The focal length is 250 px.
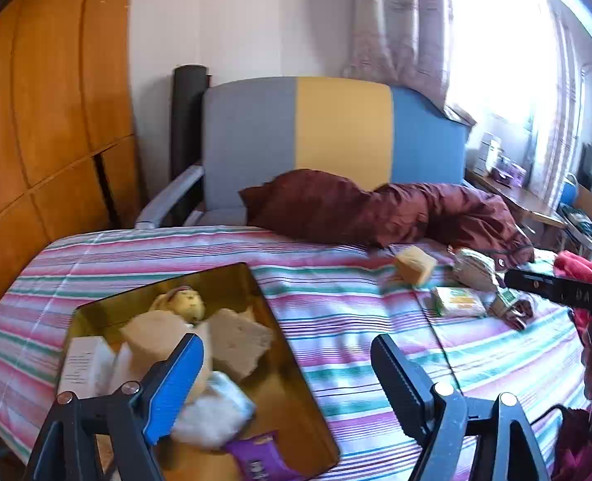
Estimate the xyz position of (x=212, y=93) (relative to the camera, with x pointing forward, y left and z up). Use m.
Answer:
(0.822, 0.312, 0.576)

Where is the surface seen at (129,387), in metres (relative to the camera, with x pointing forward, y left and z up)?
(0.061, 0.056, -0.048)

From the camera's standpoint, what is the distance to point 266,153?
89.6cm

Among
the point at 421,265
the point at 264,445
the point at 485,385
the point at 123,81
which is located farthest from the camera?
the point at 123,81

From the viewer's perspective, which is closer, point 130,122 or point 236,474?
point 236,474

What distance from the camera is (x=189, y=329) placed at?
0.188 m

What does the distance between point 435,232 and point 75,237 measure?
88.0 cm

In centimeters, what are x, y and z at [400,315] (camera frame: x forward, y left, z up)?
(31.9, -14.7, -10.1)

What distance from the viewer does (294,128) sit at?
85.9cm

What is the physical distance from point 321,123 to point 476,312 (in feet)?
2.563

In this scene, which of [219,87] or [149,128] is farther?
[149,128]

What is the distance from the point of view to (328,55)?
89.4 cm

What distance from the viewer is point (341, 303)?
0.331 m

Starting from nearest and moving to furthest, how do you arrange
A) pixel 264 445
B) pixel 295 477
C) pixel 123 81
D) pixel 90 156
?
pixel 295 477 < pixel 264 445 < pixel 90 156 < pixel 123 81

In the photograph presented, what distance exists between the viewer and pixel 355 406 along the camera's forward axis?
21.1cm

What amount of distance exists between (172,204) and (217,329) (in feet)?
1.956

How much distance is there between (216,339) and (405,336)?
0.756ft

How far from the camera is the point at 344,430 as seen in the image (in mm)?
189

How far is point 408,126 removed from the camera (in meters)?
0.839

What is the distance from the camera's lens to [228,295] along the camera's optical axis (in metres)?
0.335

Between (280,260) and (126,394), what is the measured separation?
1.168 feet

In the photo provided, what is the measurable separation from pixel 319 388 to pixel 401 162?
0.896 meters

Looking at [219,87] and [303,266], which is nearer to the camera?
[303,266]
